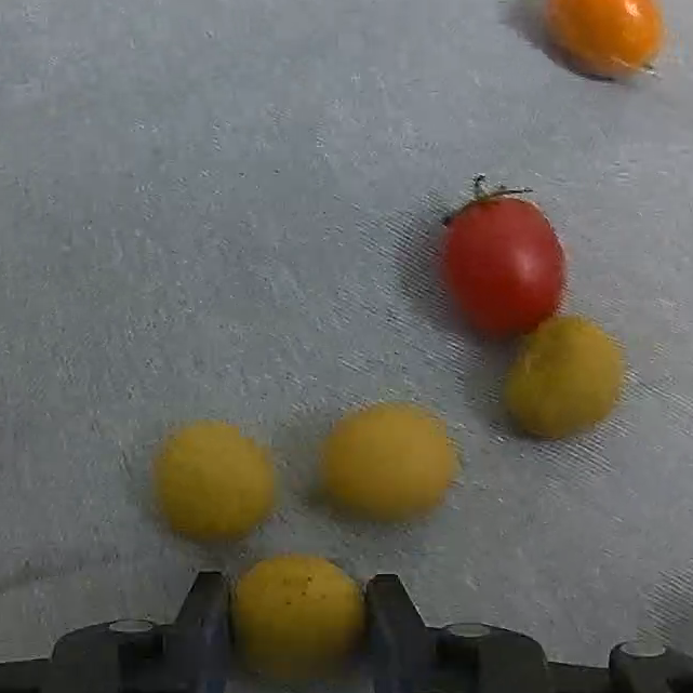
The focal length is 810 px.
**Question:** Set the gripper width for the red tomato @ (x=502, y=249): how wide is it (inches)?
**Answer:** 1.2in

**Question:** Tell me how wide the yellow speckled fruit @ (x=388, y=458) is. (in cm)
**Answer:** 2.8cm

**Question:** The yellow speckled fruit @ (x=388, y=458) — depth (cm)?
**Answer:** 16.1cm

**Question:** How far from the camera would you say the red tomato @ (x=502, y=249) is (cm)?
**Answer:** 17.6cm

